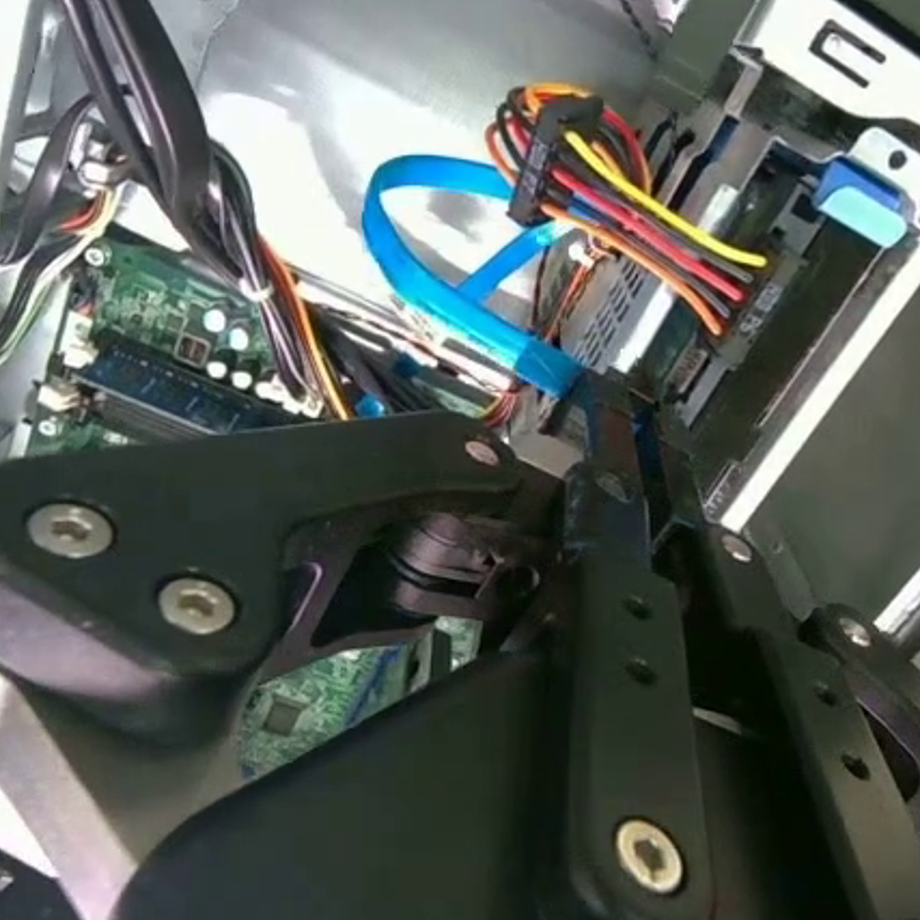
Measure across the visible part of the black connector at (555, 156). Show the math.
Physical size ≈ 2.4 cm
Opposite edges: (533, 224), (576, 97)
Size in the image = √((576 − 533)² + (224 − 97)²) = 134 px
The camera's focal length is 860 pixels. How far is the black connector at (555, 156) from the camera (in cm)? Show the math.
Depth = focal length × physical size ÷ size in the image = 860 × 2.4 ÷ 134 = 15.4 cm
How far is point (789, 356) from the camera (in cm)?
17.5
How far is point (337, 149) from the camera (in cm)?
29.3
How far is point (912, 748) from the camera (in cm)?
10.7
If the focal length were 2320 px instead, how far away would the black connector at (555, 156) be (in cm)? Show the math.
Depth = focal length × physical size ÷ size in the image = 2320 × 2.4 ÷ 134 = 41.6 cm
